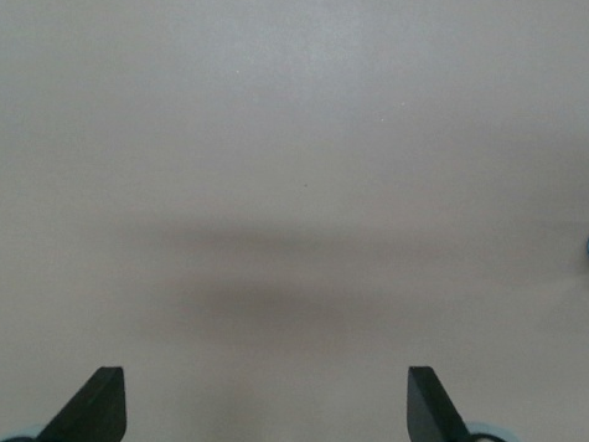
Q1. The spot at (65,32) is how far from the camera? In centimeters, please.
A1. 55.7 cm

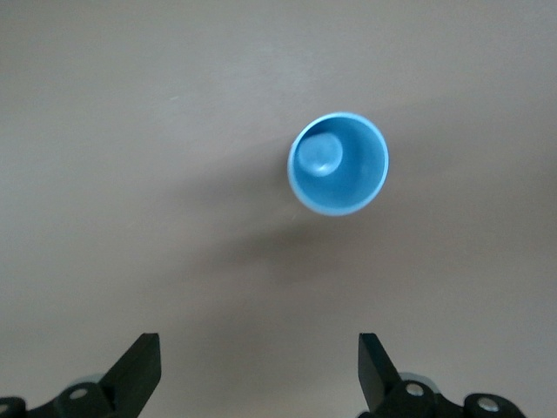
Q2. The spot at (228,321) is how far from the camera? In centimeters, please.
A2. 42.0 cm

